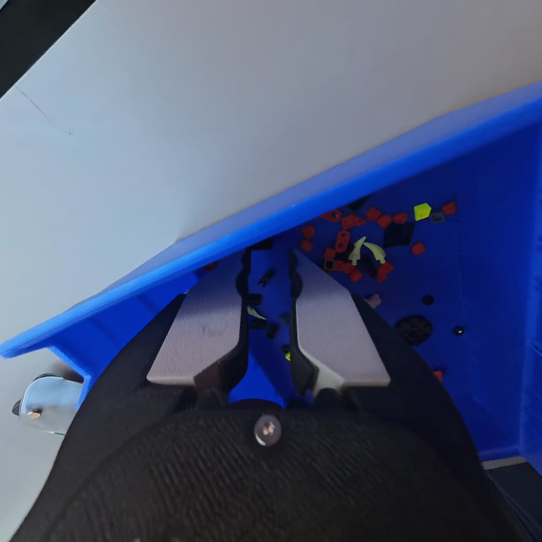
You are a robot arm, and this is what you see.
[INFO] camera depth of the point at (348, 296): 93mm.
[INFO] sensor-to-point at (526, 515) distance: 371mm.
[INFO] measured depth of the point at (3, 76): 123mm.
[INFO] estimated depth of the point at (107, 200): 153mm.
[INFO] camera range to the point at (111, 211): 156mm.
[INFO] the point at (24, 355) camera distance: 224mm.
